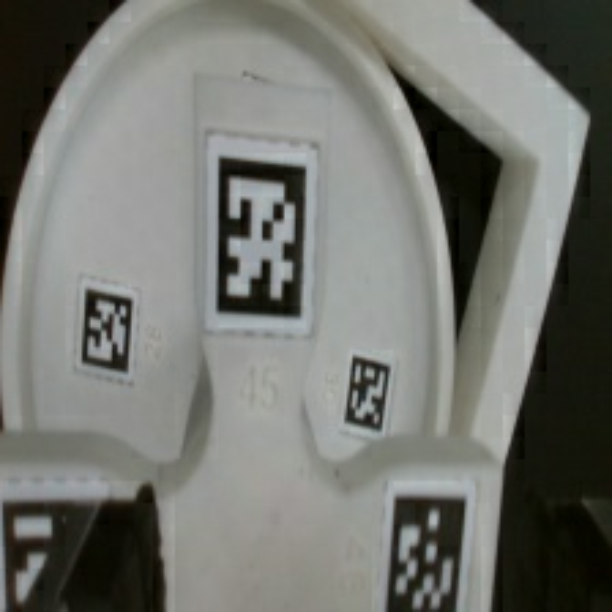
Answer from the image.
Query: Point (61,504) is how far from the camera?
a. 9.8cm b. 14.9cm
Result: a. 9.8cm
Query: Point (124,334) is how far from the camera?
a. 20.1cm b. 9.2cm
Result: a. 20.1cm
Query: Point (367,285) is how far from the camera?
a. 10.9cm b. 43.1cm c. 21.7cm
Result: c. 21.7cm
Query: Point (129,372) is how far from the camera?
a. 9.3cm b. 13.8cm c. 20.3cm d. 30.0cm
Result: c. 20.3cm
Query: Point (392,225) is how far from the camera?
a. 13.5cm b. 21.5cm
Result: b. 21.5cm
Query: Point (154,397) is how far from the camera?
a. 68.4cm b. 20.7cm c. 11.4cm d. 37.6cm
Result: b. 20.7cm
